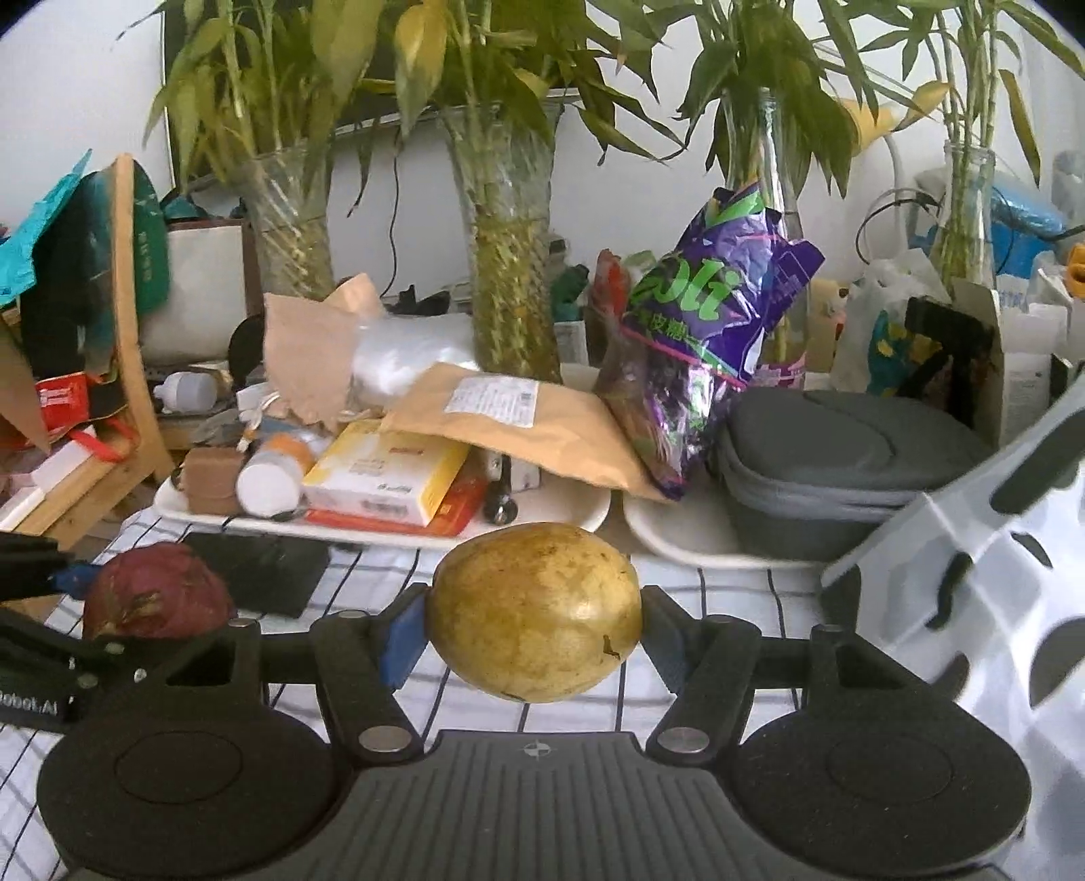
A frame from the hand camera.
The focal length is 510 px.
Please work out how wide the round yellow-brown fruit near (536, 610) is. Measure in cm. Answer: 5.4 centimetres wide.
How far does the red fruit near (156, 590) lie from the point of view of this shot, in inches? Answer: Somewhere near 5.8 inches.
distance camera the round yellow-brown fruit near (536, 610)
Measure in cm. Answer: I'd estimate 11.2 centimetres.
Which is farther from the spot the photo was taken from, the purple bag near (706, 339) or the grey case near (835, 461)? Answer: It would be the purple bag.
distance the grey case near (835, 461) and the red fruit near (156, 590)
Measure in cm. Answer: That's roughly 33.7 centimetres.
